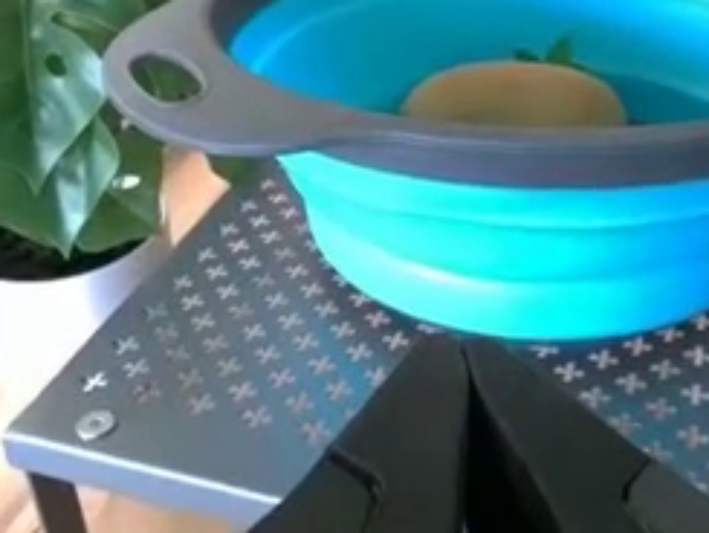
Prompt: Please report the distance between the lens and the surface at (397, 328). I need it in inches. Format: JSON
Response: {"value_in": 10.2}

Prompt: Please report the distance between the lens and the surface at (684, 131). I need it in inches. Format: JSON
Response: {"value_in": 7.0}

Prompt: Please report the distance between the lens and the surface at (684, 201). I need it in inches. Format: JSON
Response: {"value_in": 7.7}

Prompt: Please report the distance between the lens and the surface at (473, 4). I need it in inches. Format: JSON
Response: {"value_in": 13.2}

